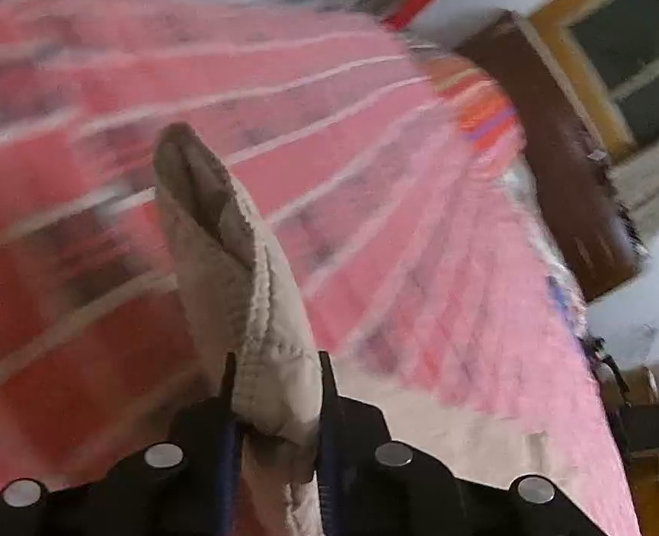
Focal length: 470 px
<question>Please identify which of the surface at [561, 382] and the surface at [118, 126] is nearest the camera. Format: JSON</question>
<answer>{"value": "surface at [118, 126]"}</answer>
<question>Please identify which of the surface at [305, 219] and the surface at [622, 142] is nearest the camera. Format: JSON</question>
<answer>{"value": "surface at [305, 219]"}</answer>
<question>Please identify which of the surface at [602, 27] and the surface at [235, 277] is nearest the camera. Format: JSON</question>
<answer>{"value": "surface at [235, 277]"}</answer>
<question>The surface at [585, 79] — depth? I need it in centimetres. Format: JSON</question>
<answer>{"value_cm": 231.5}</answer>
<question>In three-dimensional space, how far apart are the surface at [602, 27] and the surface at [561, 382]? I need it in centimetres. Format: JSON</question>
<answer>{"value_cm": 256.2}</answer>
